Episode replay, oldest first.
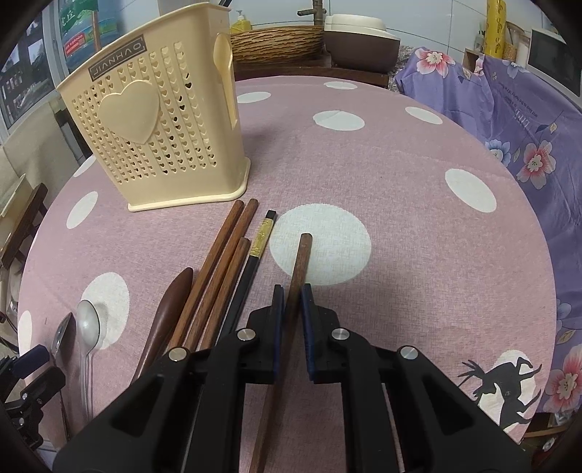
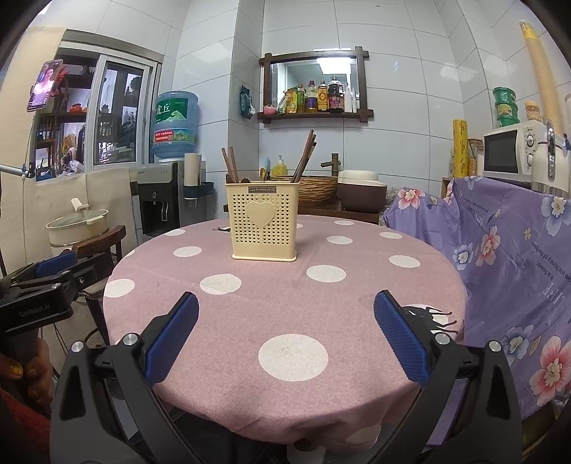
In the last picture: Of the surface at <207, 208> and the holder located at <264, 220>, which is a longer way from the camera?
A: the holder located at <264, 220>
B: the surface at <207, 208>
B
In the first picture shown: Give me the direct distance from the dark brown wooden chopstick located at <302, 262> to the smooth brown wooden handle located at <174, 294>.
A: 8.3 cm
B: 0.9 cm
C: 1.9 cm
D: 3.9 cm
A
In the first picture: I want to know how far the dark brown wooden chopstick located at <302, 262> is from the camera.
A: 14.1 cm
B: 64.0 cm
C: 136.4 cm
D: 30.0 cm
A
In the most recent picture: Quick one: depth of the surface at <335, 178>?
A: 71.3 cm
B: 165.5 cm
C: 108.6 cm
C
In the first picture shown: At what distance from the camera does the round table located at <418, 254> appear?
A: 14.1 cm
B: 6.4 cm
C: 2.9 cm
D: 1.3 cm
A
